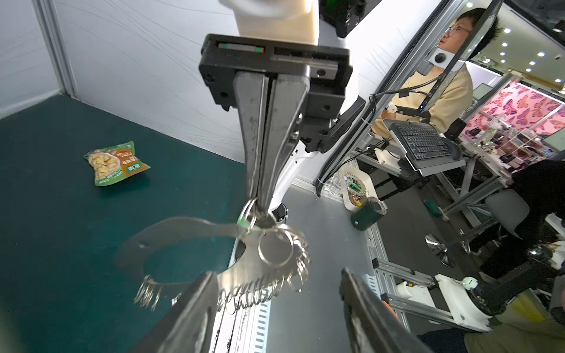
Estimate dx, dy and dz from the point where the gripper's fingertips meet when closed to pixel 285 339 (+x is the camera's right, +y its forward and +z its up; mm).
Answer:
(15, 374, -324)

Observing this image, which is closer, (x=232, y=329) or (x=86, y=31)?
(x=232, y=329)

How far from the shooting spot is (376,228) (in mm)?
863

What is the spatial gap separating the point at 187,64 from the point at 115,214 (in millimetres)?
464

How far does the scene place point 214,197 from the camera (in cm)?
64.8

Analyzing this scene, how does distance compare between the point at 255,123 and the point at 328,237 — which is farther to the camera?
the point at 328,237

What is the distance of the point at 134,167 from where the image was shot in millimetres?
584

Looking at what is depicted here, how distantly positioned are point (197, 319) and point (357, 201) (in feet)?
3.003

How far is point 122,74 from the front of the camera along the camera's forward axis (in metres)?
0.685

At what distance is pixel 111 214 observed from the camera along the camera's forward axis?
1.642ft

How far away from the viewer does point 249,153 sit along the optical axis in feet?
0.394

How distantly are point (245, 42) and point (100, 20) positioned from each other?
0.776 m

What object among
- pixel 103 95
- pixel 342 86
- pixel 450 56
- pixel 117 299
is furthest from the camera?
pixel 103 95

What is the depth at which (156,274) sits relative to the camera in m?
0.457

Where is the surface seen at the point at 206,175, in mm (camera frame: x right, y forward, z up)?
(-257, 697, -16)

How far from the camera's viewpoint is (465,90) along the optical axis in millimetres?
1108

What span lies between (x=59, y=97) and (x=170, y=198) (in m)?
0.543

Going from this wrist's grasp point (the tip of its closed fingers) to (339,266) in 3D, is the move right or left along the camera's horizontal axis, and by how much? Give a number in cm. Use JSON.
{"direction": "right", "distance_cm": 20.1}

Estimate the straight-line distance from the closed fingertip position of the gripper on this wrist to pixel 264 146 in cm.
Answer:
7.0

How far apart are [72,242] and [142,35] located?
564 mm

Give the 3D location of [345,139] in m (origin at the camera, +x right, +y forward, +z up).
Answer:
(0.246, 0.739, 0.107)

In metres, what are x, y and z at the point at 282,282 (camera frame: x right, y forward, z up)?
(0.002, 0.118, -0.062)

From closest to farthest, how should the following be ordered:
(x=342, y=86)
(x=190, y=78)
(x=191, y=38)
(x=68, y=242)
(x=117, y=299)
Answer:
(x=342, y=86) → (x=117, y=299) → (x=68, y=242) → (x=191, y=38) → (x=190, y=78)

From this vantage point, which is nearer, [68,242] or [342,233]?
[68,242]

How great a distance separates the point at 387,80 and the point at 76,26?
3.187 feet

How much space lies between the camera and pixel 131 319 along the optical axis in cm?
39.2

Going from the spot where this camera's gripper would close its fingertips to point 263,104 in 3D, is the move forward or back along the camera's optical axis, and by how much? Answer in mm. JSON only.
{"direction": "forward", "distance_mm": 27}
